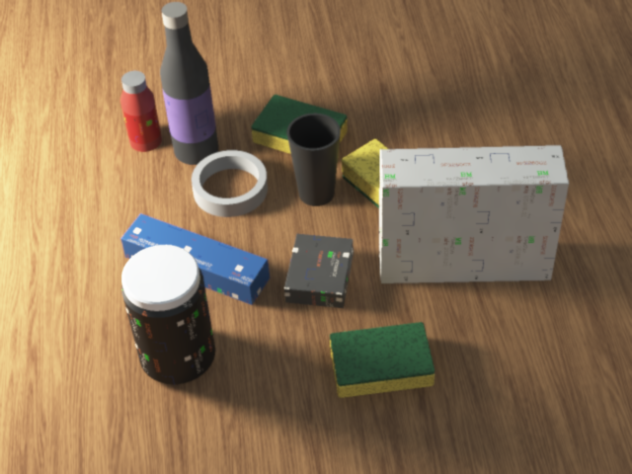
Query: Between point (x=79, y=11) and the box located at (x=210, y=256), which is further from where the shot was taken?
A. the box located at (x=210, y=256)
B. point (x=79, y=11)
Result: B. point (x=79, y=11)
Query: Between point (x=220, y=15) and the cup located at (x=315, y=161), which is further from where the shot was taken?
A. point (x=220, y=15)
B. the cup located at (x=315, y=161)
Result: A. point (x=220, y=15)
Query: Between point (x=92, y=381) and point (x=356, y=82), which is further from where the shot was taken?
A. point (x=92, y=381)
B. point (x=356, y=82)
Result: B. point (x=356, y=82)
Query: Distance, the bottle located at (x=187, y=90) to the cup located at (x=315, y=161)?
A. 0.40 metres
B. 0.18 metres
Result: B. 0.18 metres
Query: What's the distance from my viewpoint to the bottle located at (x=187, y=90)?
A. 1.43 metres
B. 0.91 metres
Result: A. 1.43 metres
